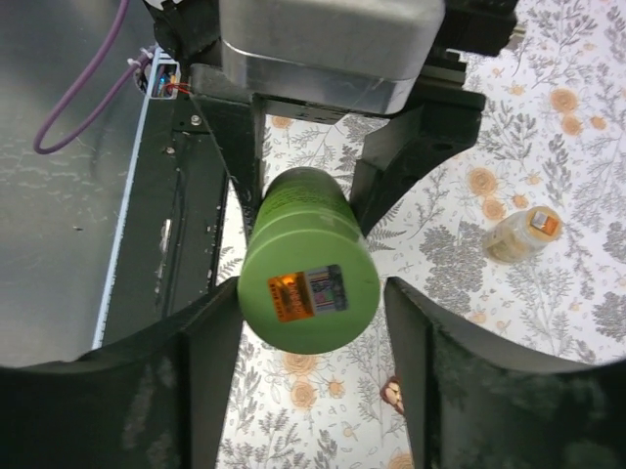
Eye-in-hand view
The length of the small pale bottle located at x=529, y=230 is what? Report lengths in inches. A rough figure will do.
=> 4 inches
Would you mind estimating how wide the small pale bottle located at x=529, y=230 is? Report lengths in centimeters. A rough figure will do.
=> 5 centimeters
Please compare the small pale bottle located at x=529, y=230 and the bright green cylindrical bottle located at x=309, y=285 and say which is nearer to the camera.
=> the bright green cylindrical bottle
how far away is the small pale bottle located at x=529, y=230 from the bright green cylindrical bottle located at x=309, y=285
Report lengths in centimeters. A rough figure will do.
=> 34 centimeters
